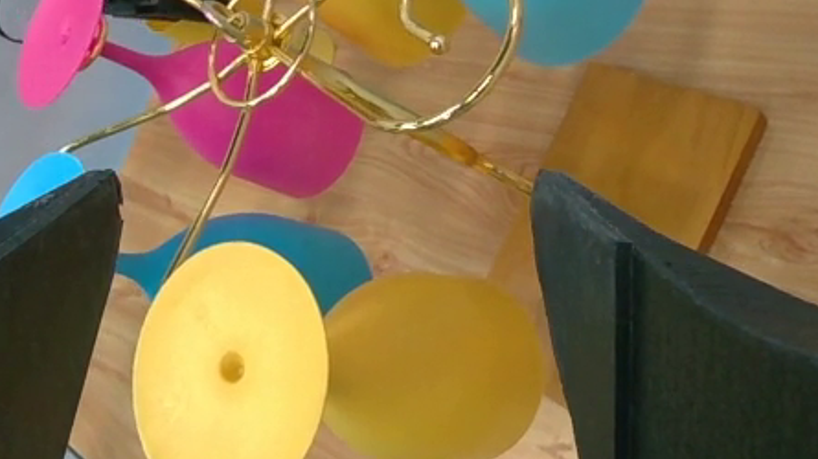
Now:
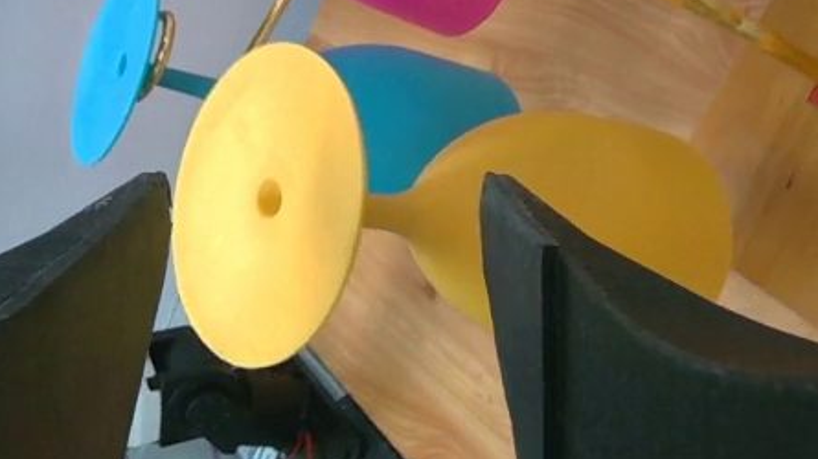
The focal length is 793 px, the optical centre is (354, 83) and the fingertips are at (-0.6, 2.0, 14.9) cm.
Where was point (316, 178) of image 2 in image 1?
[279, 351]
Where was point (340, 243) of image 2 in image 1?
[309, 406]
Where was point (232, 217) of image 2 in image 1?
[195, 384]
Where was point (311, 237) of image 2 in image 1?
[278, 401]
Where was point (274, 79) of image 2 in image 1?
[232, 270]
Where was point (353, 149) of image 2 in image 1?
[316, 326]
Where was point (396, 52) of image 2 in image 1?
[269, 218]
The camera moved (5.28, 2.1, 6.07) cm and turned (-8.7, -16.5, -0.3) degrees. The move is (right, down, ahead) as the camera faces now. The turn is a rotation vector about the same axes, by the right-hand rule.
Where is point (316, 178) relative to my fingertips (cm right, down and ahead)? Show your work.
In image 1: (279, 351)
Lens distortion: small
With the camera's turn undone = (279, 351) rotated by (8.7, 16.5, 0.3) degrees = (507, 225)
Shift in x = 507 - 316 = 191 px
Pixels from centre = 507 - 354 = 153 px
Depth = (focal length * move right - pixels from centre * move ahead) / shift = (793 * 5.28 - 153 * 6.07) / 191 = (4187.04 - 928.71) / 191 = 3258.33 / 191 = 17.1 cm
Right of the camera = (x - centre x) * depth / focal length = (316 - 354) * 17.1 / 793 = -0.8 cm
Down from the camera = (y - centre y) * depth / focal length = (178 - 83) * 17.1 / 793 = 2.0 cm
From the fingertips = (right, down, depth) - fingertips = (-0.8, 2.0, 17.1) - (-0.6, 2.0, 14.9) = (-0.2, 0.0, 2.2) cm
Between the fingers? maybe
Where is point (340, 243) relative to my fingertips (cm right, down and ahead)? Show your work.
In image 1: (309, 406)
Lens distortion: small
With the camera's turn undone = (309, 406) rotated by (8.7, 16.5, 0.3) degrees = (536, 279)
Shift in x = 536 - 340 = 196 px
Pixels from centre = 536 - 354 = 182 px
Depth = (focal length * move right - pixels from centre * move ahead) / shift = (793 * 5.28 - 182 * 6.07) / 196 = (4187.04 - 1104.74) / 196 = 3082.3 / 196 = 15.7 cm
Right of the camera = (x - centre x) * depth / focal length = (340 - 354) * 15.7 / 793 = -0.3 cm
Down from the camera = (y - centre y) * depth / focal length = (243 - 83) * 15.7 / 793 = 3.2 cm
From the fingertips = (right, down, depth) - fingertips = (-0.3, 3.2, 15.7) - (-0.6, 2.0, 14.9) = (0.3, 1.2, 0.8) cm
Between the fingers? maybe
